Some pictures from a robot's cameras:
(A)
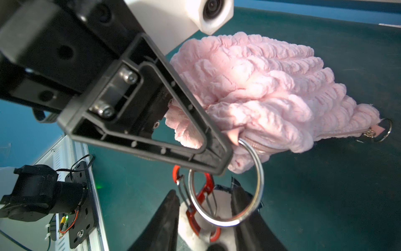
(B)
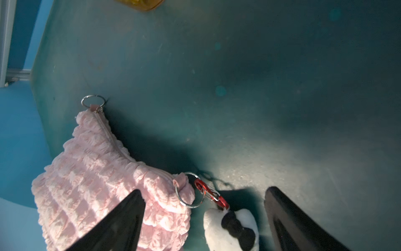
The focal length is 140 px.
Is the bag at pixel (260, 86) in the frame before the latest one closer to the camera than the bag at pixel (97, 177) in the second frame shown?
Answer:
Yes
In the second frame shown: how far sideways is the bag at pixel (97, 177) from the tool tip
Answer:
Left: 14.5 centimeters
